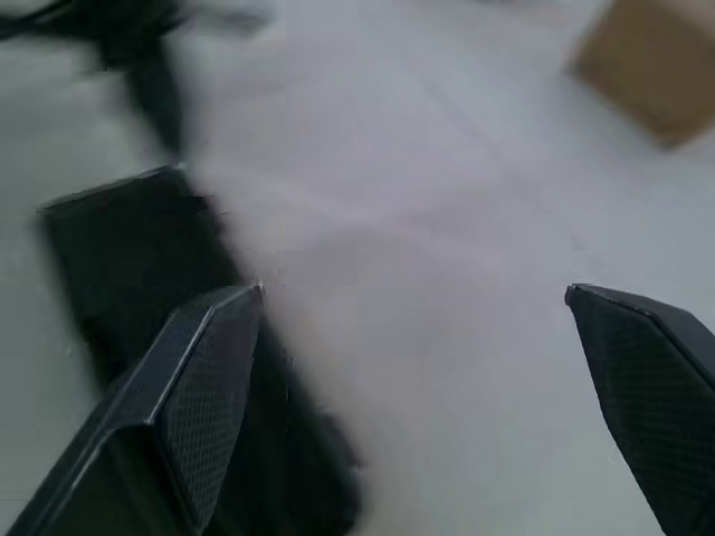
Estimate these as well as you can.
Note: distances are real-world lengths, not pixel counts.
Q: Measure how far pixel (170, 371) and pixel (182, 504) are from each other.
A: roughly 19 mm
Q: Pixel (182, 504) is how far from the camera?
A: roughly 63 mm
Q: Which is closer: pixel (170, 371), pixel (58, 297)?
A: pixel (170, 371)
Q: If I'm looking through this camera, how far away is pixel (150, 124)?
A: roughly 202 mm
